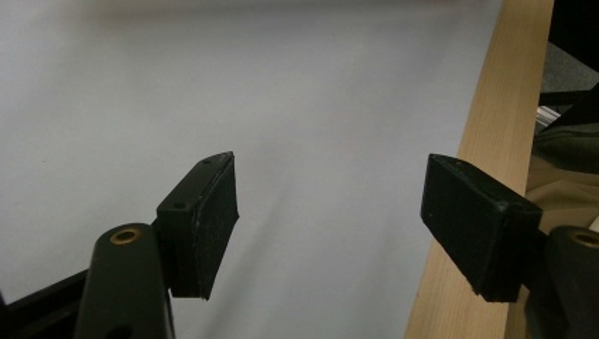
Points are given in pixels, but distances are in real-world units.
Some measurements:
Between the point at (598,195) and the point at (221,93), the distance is 32.3 centimeters.
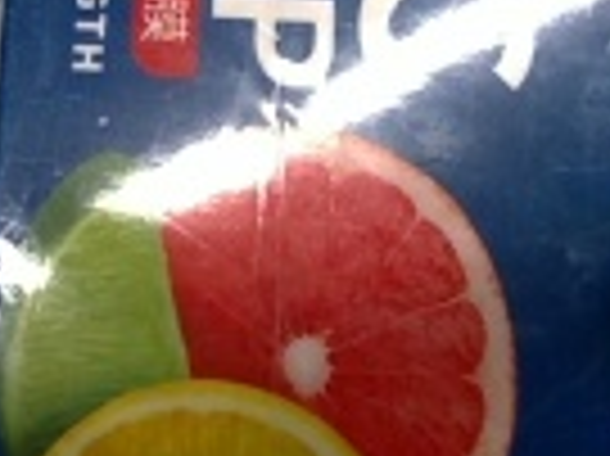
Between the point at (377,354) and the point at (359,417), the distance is 0.5 centimeters.
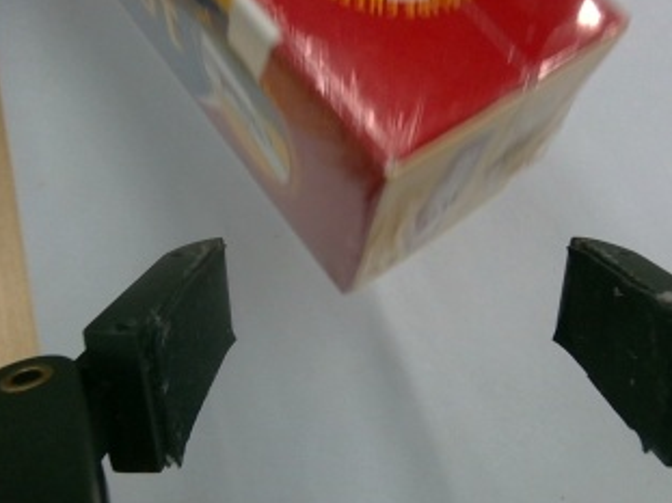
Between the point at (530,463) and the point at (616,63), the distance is 20.9 centimeters.
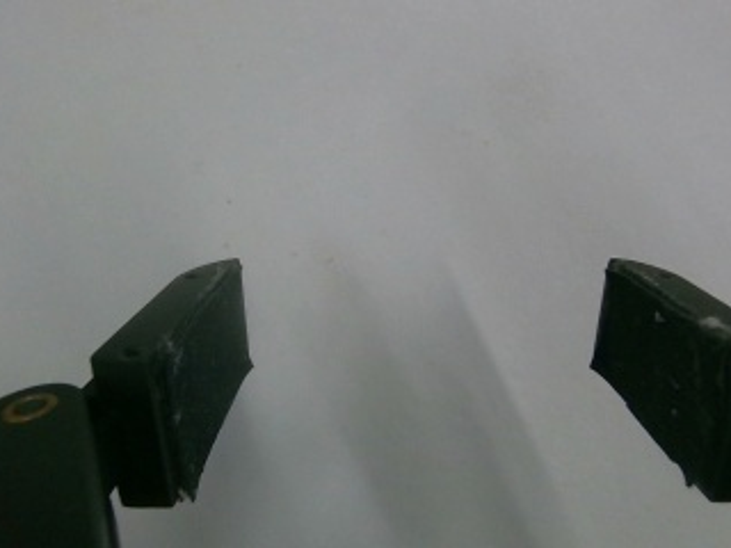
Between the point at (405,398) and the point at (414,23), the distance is 12.7 centimeters.
